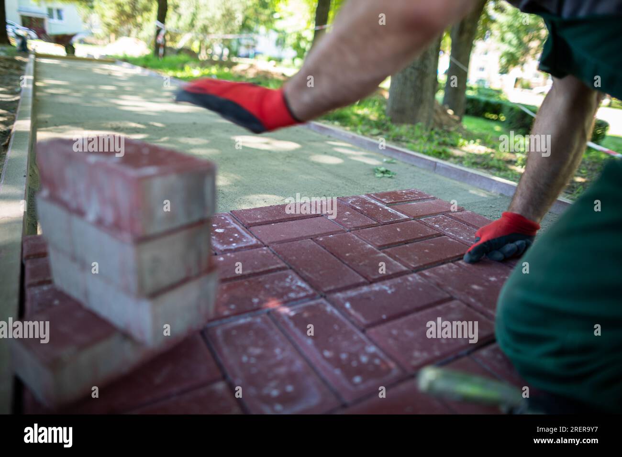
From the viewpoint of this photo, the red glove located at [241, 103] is 80.4 cm away.
